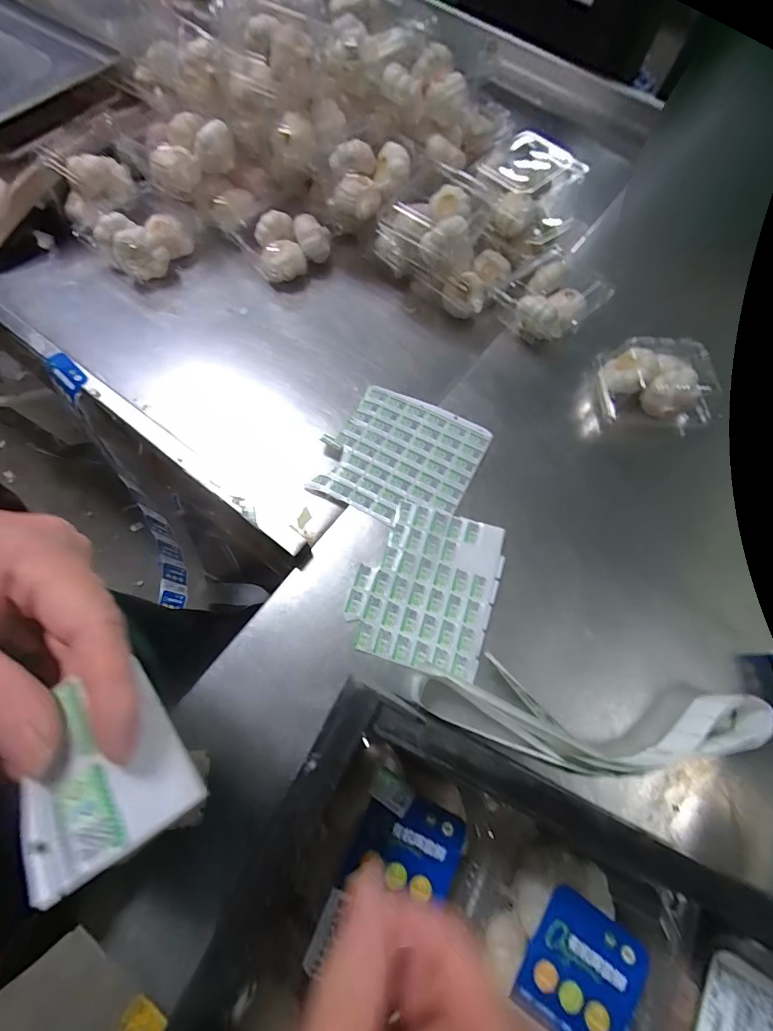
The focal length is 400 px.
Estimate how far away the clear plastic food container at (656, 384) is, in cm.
51.9
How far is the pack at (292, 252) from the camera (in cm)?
57.8
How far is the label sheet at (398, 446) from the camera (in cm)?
48.5
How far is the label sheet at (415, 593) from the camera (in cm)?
42.9
